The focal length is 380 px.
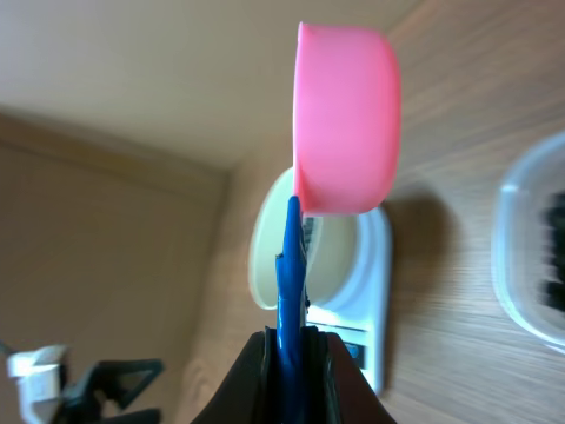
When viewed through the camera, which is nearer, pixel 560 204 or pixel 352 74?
pixel 352 74

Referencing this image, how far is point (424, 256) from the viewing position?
370 mm

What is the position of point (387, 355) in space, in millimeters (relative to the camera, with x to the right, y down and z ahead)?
(107, 145, 382)

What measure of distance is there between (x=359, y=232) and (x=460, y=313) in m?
0.131

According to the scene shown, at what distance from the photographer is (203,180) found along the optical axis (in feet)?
3.961

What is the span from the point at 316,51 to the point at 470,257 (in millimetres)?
265

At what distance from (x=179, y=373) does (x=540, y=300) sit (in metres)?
1.083

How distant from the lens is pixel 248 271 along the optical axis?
2.688 ft

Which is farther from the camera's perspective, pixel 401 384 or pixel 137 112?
pixel 137 112

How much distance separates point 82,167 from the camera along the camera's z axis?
3.561 feet

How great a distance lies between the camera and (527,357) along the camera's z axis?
257mm

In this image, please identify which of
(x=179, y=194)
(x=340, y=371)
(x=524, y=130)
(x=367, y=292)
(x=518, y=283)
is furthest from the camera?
(x=179, y=194)

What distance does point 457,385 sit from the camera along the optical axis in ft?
0.990

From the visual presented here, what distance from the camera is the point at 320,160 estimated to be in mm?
120

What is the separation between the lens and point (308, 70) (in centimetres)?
12.1

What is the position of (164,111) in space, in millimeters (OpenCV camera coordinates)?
(-278, -238, 912)

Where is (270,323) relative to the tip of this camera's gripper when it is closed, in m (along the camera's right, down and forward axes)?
(-0.024, 0.156, 0.560)

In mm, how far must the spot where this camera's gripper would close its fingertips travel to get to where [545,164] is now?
196

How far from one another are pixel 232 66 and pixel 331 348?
68.8cm

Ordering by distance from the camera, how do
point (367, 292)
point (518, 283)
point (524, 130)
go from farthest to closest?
point (367, 292) → point (524, 130) → point (518, 283)

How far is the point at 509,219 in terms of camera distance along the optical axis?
0.219m

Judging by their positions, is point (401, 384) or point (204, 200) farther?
point (204, 200)

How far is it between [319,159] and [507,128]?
0.275 m

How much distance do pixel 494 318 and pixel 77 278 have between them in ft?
3.436

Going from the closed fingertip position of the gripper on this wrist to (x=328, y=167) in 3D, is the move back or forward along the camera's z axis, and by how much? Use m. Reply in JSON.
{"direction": "forward", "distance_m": 0.026}

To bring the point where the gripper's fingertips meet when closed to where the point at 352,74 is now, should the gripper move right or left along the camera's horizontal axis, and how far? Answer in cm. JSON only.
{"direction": "right", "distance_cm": 1.8}

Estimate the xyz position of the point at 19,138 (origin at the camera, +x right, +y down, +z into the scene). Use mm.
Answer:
(-701, -197, 1040)
